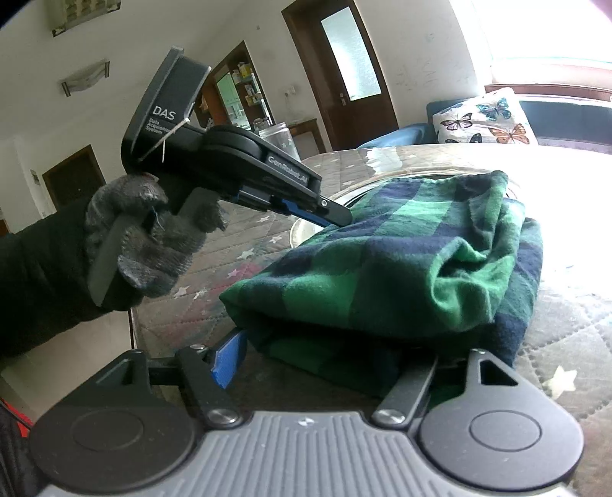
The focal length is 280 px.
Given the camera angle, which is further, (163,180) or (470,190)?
(470,190)

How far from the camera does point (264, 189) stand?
193mm

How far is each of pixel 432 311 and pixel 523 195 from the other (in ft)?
0.949

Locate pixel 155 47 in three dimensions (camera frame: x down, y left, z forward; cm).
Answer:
(-312.5, 215.5, 273.0)

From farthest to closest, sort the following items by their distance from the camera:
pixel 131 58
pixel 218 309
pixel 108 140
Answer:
1. pixel 108 140
2. pixel 131 58
3. pixel 218 309

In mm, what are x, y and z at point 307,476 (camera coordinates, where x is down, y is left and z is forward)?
(38, 0, 40)

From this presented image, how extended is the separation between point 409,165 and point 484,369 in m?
0.485

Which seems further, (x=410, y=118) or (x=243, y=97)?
(x=243, y=97)

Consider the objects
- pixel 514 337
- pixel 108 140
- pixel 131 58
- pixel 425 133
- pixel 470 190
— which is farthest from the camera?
pixel 108 140

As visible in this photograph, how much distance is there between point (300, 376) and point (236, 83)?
13.774 ft

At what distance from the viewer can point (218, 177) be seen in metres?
0.181

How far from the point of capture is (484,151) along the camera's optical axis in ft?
1.426

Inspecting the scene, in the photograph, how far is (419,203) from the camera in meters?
0.229

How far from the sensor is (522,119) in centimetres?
107.9

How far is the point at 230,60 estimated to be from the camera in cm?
302.4

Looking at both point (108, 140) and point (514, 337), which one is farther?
point (108, 140)

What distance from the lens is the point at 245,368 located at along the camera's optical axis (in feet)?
0.597

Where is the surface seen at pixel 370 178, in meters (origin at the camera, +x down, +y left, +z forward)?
(-0.152, -0.113, 0.470)

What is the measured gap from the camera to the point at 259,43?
251.3 cm

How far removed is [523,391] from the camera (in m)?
0.051

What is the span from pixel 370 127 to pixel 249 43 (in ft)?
6.112

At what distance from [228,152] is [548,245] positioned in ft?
0.836

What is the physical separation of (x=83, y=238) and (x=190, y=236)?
0.286ft
